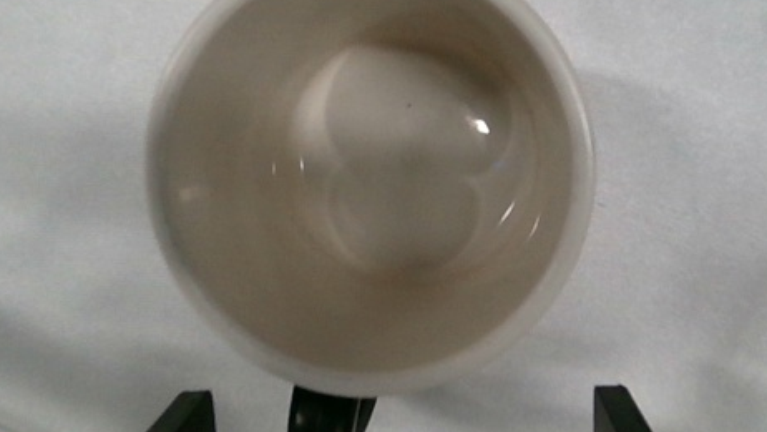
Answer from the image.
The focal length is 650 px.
1. From what the wrist cam shows, up or down to be dead-on the mug near (369, 180)?
up
